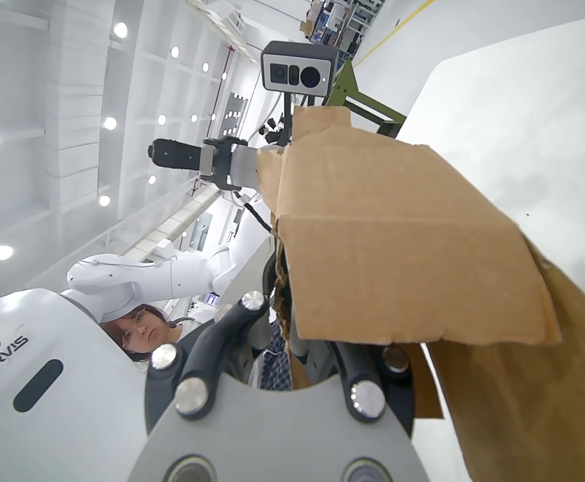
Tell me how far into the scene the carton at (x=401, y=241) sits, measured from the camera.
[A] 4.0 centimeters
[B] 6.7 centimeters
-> [B]
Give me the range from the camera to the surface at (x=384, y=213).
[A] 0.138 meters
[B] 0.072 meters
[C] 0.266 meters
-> [B]
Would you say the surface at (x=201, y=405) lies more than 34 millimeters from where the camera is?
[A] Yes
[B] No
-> [A]
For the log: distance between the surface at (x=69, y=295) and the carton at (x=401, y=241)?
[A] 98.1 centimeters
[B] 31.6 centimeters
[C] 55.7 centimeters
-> [C]
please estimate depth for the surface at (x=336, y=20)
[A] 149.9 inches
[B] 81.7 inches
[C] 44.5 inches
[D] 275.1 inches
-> [A]
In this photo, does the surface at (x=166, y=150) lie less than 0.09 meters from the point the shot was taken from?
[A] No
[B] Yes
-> [A]
